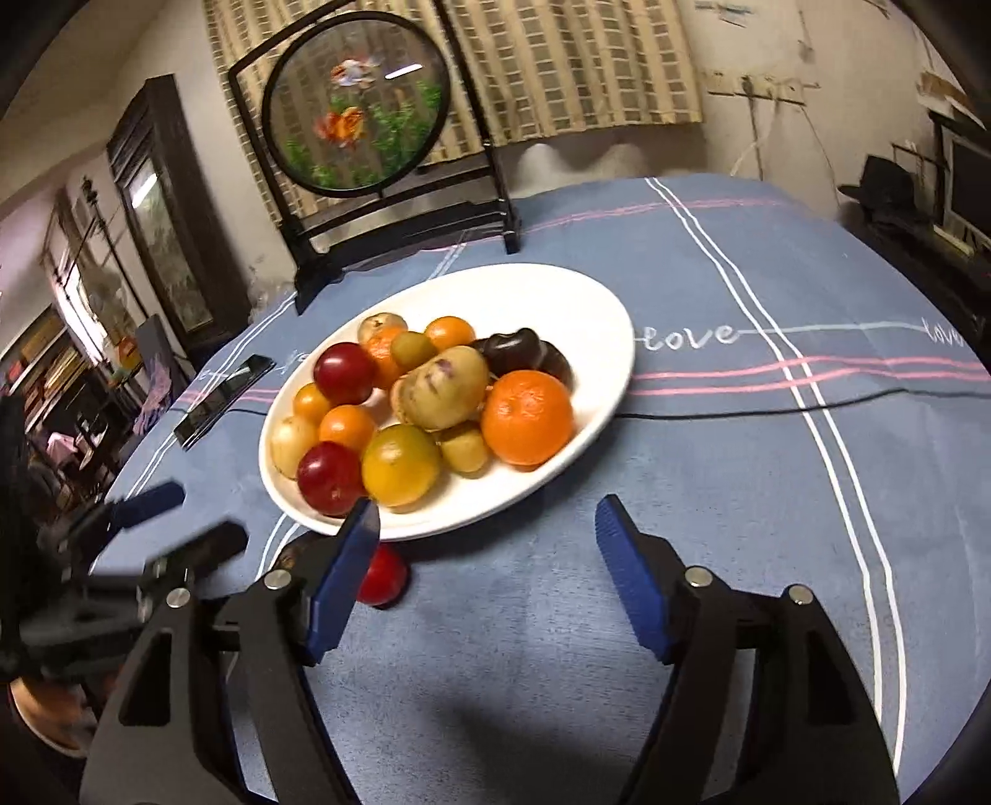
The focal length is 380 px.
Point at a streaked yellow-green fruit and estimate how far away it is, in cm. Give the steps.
Position in the image: (462, 445)
Edge pixels: (444, 458), (484, 441)
Size in pixels = sqrt((484 - 444)^2 + (458 - 441)^2) = 43 px
Physical size ≈ 2.1 cm
Distance from the camera = focal length * physical size / size in pixels = 380 * 2.1 / 43 = 18.6 cm
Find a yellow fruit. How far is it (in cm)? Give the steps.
Position in the image: (401, 462)
Edge pixels: (371, 441), (428, 490)
Size in pixels = sqrt((428 - 371)^2 + (490 - 441)^2) = 75 px
Physical size ≈ 3.7 cm
Distance from the camera = focal length * physical size / size in pixels = 380 * 3.7 / 75 = 18.7 cm
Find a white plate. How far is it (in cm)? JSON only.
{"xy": [576, 314], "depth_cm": 25.6}
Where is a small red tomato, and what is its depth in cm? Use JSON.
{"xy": [387, 574], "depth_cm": 14.7}
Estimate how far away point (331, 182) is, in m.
0.46
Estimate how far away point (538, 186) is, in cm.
99.5
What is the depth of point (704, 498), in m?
0.14
